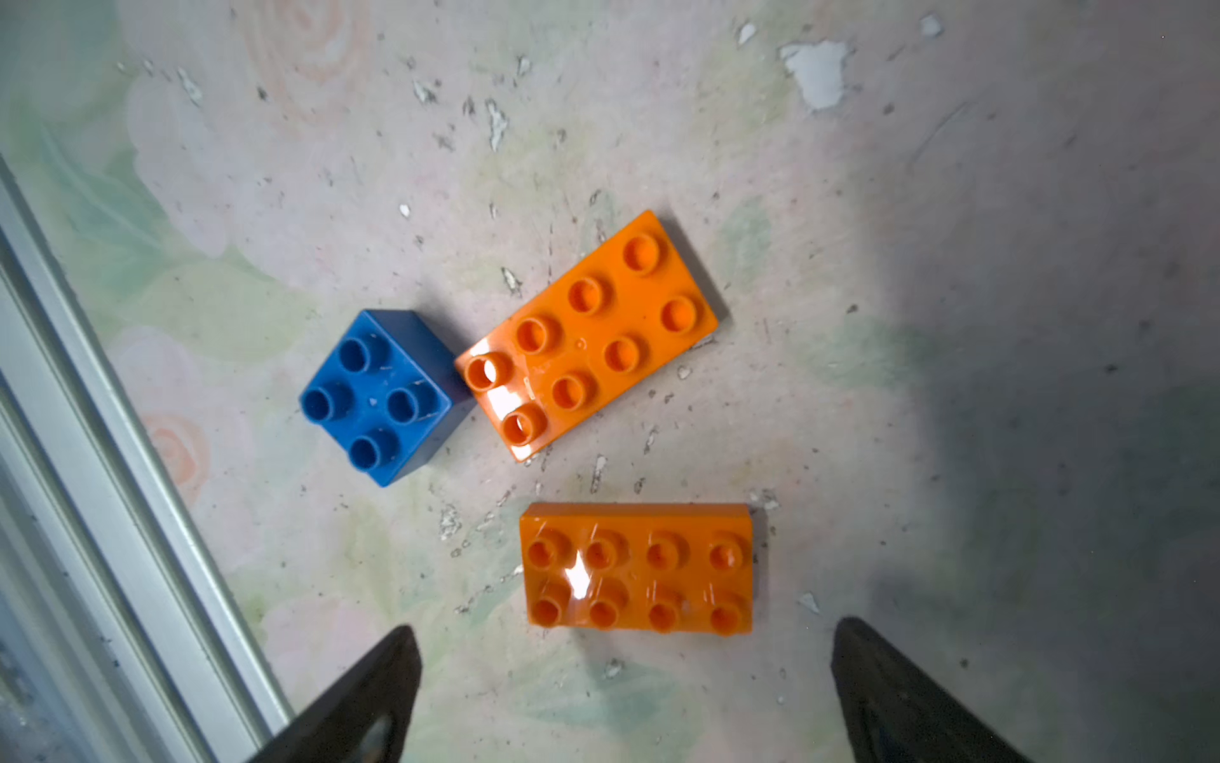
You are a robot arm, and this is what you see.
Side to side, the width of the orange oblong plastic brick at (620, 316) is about 3.1 cm.
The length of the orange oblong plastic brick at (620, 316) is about 6.3 cm.
